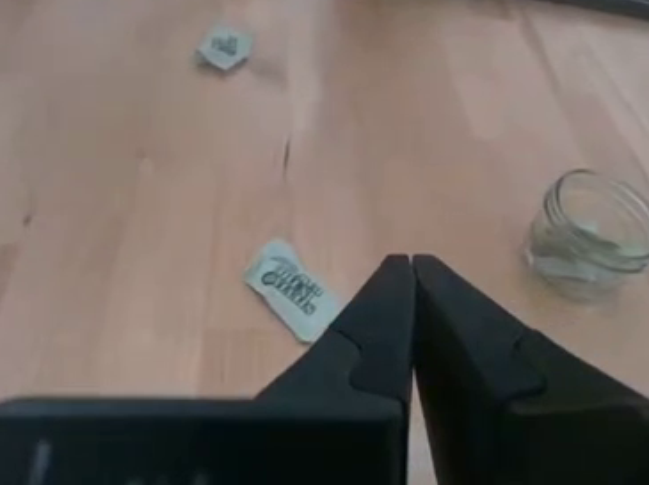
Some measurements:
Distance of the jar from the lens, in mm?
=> 329
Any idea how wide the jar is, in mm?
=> 65
